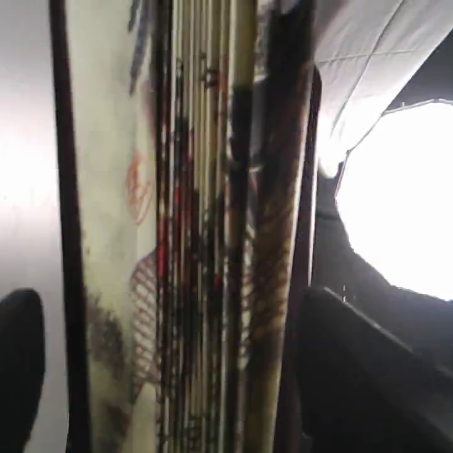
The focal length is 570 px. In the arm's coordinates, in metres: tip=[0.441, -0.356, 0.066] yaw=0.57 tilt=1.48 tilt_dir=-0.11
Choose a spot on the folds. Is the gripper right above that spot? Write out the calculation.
Folds: at (195, 220)
Spot straight below the gripper: (103, 322)
Offset right in the picture ≈ 0.033 m
Offset up in the picture ≈ -0.010 m, after correcting for the viewing angle (in raw pixels, the point is above the landing spot)
Picture right, in the arm's axes = (cos(yaw), sin(yaw)) = (cos(0.57), sin(0.57)) = (0.842, 0.540)
Picture up, in the arm's axes = (-sin(yaw), cos(yaw)) = (-0.540, 0.842)
Move = offset right · picture right + offset up · picture up = 0.033 · (0.842, 0.540) + (-0.010) · (-0.540, 0.842) = (0.033, 0.009) m
Target = tip + move = (0.441, -0.356) + (0.033, 0.009) = (0.474, -0.347) m
Length of the move = √(0.033² + 0.009²) = 0.034 m
Lined up (within 0.02 m)? 0.034 ≥ 0.02, so no
